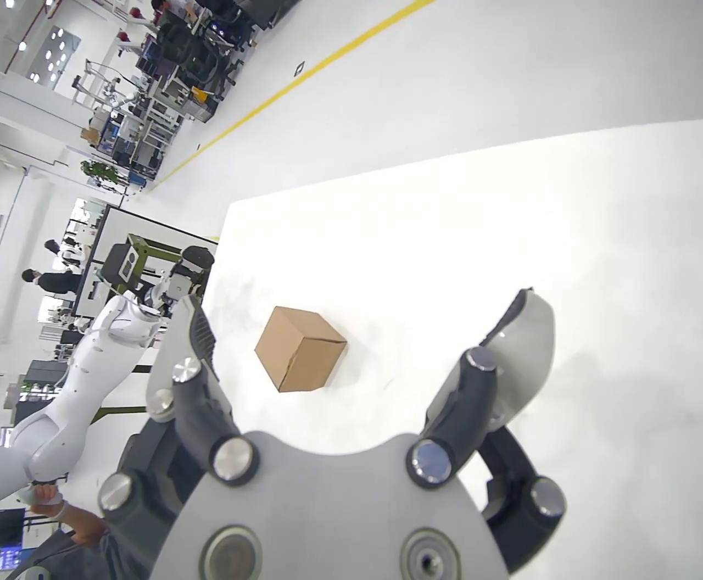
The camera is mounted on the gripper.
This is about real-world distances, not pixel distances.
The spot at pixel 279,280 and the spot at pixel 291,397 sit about 21.9 cm from each other.
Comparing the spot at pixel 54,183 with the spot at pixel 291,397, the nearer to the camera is the spot at pixel 291,397.
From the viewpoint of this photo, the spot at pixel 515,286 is 24.4 cm away.
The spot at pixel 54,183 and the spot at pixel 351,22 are 581.1 cm apart.
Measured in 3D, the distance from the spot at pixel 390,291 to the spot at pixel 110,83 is 599.1 cm.
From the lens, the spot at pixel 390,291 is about 34.3 cm away.
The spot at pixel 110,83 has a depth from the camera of 381.9 cm.
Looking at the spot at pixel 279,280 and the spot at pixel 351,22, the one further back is the spot at pixel 351,22.
